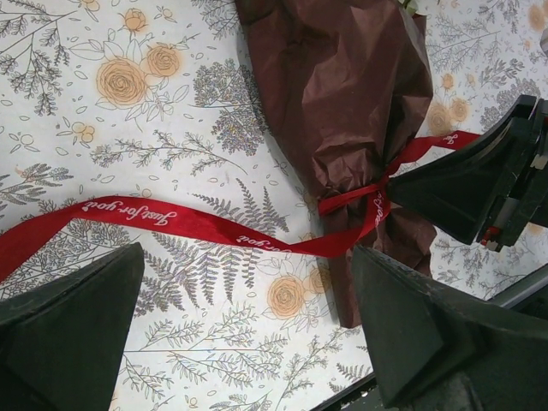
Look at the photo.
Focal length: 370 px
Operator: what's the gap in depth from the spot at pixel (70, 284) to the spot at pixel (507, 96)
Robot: 42.9 centimeters
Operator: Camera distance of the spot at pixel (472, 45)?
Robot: 49.9 centimeters
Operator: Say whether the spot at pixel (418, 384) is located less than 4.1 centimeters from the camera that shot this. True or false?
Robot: false
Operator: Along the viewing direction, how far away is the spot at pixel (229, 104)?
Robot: 33.6 centimeters
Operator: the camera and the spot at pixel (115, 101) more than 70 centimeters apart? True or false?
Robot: false
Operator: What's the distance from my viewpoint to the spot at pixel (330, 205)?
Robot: 34.3 centimeters
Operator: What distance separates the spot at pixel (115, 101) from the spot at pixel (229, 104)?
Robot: 9.9 centimeters
